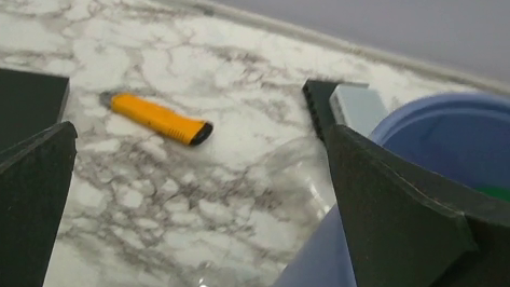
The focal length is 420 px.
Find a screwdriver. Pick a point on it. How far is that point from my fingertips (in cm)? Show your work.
Where the fingertips would meet: pixel (201, 134), depth ≈ 14.9 cm
Screwdriver: pixel (191, 132), depth ≈ 49.7 cm
Ahead = object depth − fingertip depth = 49.7 − 14.9 = 34.8 cm
Right of the fingertips ≈ -2.7 cm
Down from the fingertips ≈ 4.1 cm
Straight-line distance = √(ahead² + right² + down²) = √(34.8² + (-2.7)² + 4.1²) = 35.1 cm
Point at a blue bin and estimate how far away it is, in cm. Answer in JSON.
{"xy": [483, 140], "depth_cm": 27.5}
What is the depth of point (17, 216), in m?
0.107
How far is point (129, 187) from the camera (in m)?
0.457
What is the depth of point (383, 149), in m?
0.117
